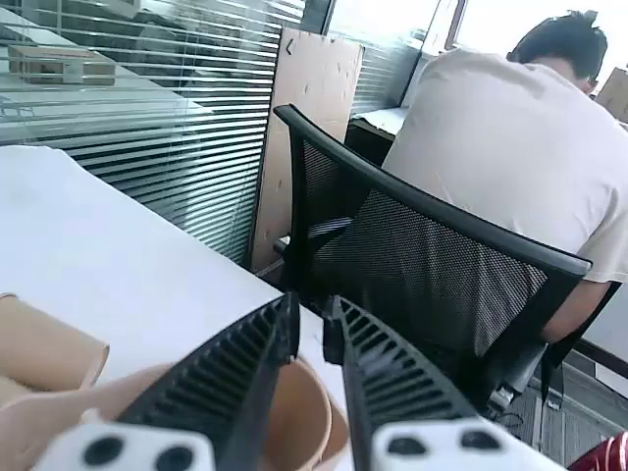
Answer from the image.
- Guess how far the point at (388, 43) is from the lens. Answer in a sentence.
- In this image, the depth of the point at (388, 43) is roughly 1.853 metres.
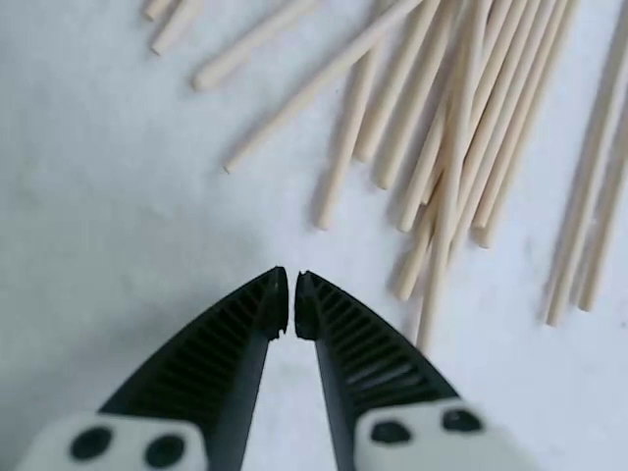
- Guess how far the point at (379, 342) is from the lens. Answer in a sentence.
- In this image, the depth of the point at (379, 342) is roughly 0.101 metres.
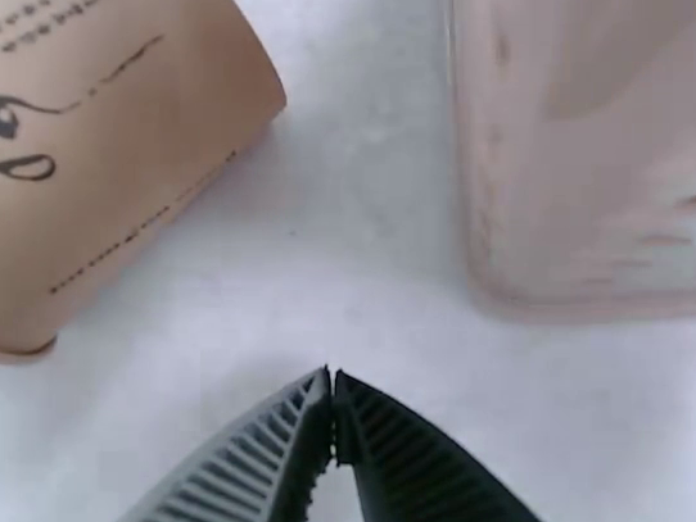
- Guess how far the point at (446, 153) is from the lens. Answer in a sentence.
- In this image, the depth of the point at (446, 153) is roughly 0.189 metres.
